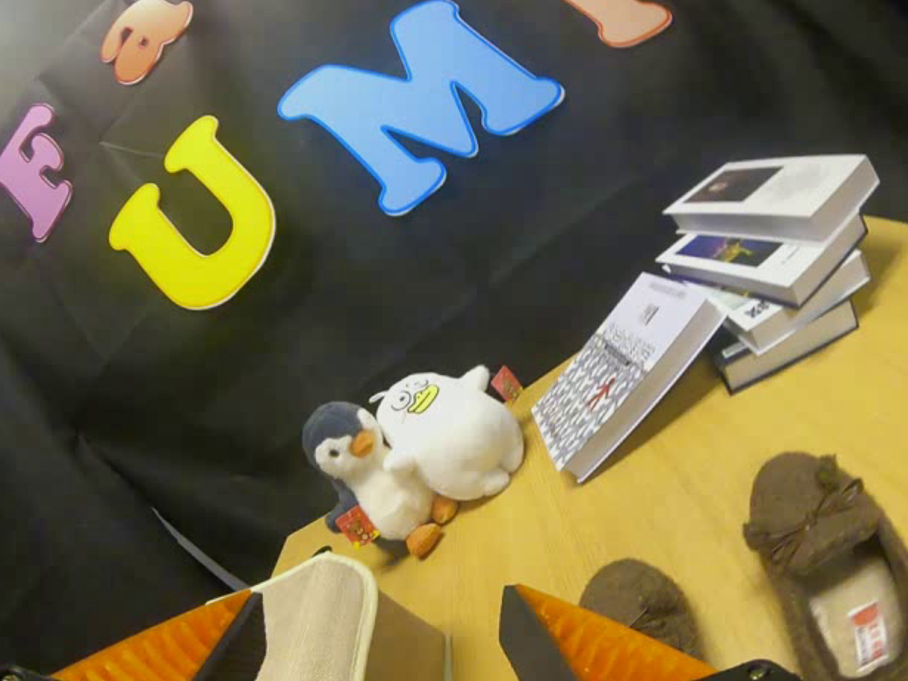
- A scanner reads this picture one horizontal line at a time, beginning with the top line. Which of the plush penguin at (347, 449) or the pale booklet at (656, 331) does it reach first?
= the pale booklet
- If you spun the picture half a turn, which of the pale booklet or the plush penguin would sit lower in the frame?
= the pale booklet
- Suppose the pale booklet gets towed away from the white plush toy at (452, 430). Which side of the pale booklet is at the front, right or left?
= right
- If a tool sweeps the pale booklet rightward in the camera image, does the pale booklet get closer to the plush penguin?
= no
